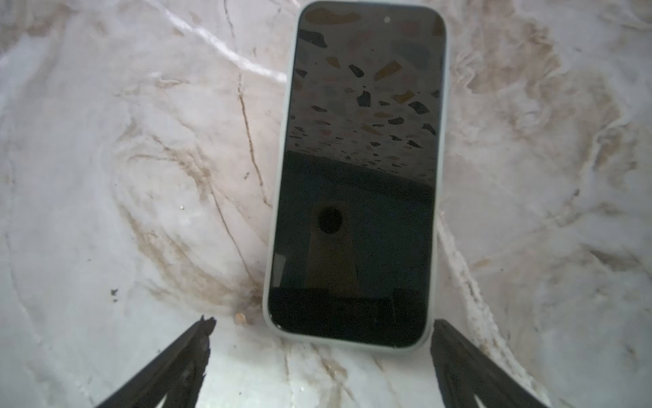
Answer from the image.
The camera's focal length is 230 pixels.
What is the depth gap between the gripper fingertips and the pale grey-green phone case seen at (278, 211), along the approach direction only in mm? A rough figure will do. about 29 mm
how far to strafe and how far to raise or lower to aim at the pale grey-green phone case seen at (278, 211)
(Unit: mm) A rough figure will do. left: 18 mm / up: 37 mm
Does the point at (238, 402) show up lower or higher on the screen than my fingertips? lower
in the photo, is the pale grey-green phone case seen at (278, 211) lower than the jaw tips no
